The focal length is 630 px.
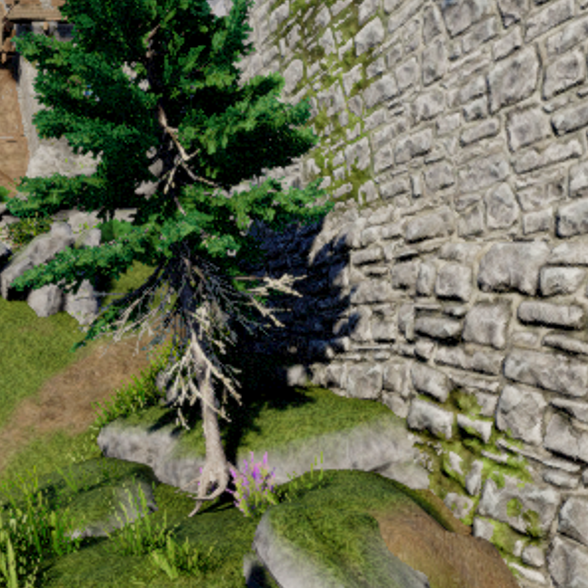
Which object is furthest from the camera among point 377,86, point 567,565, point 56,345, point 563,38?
point 56,345

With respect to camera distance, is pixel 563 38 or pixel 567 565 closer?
pixel 567 565

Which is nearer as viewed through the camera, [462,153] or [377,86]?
[462,153]

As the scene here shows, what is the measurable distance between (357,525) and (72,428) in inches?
375

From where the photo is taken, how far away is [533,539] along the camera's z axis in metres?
7.68

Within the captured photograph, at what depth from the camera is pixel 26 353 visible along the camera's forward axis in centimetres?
1636

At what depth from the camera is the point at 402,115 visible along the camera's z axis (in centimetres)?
1033

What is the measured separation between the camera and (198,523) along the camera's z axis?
841cm

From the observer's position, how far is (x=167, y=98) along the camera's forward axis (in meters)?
10.2

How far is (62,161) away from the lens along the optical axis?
2613cm

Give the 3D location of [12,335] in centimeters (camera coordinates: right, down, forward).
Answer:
(-782, 117, 1677)

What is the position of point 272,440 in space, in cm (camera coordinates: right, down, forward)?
(-38, 235, 986)

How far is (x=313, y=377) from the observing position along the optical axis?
12059 mm

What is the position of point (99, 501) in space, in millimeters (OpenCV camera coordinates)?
(-2936, 3142, 9018)

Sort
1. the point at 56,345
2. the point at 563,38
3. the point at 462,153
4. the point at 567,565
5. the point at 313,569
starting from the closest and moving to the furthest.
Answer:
the point at 313,569
the point at 567,565
the point at 563,38
the point at 462,153
the point at 56,345

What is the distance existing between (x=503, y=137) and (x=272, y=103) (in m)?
2.97

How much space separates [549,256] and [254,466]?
4.27 m

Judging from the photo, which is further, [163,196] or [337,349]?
[337,349]

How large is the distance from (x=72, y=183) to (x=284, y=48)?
21.9 ft

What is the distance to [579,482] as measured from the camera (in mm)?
7234

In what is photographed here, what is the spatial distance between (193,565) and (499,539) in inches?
156

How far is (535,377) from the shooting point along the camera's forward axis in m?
7.71

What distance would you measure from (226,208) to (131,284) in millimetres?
12486
